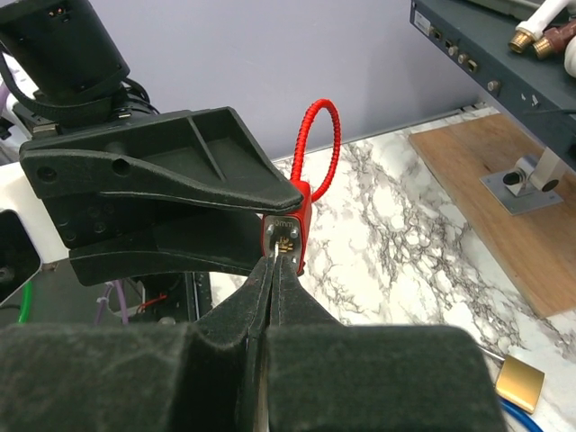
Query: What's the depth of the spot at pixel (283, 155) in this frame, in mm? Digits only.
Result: 853
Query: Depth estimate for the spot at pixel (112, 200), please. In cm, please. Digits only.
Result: 18.5
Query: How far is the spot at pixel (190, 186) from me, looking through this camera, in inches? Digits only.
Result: 6.0
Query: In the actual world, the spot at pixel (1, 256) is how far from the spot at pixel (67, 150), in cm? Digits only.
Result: 7.4
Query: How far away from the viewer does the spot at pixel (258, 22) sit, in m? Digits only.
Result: 0.626
